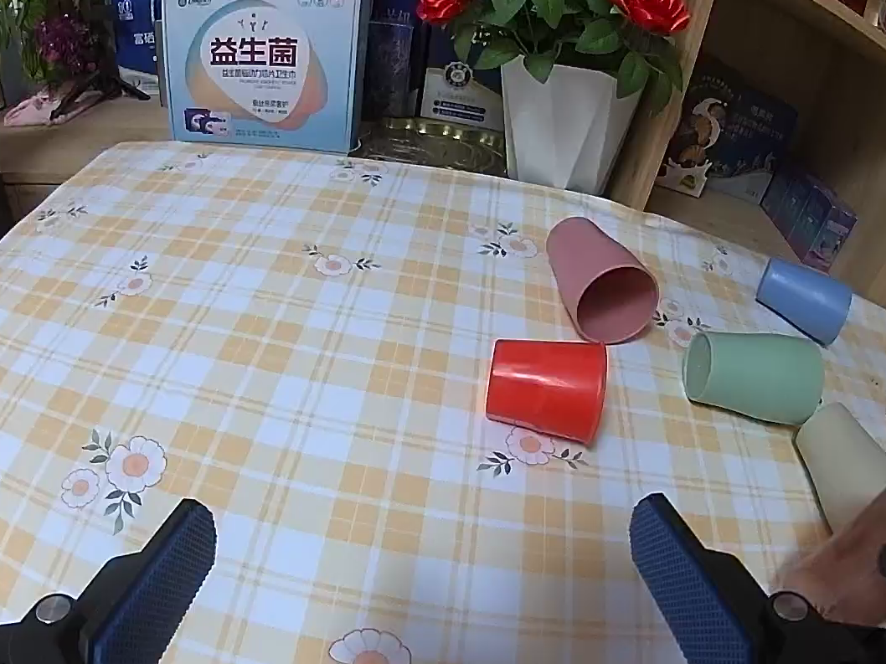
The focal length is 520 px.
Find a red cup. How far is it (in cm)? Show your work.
Position in the image: (546, 387)
Edges: (489, 377), (605, 395)
Size in the image = sqrt((605 - 489)^2 + (395 - 377)^2) = 117 px
Real size: about 6.8 cm
Distance from the camera = focal length * real size / size in the image = 520 * 6.8 / 117 = 30.2 cm
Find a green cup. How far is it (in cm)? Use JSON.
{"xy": [764, 375], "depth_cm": 32.0}
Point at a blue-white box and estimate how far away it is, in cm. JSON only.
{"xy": [262, 58], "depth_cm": 55.9}
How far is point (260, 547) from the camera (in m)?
0.25
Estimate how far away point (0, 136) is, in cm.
66.9
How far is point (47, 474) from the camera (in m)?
0.25
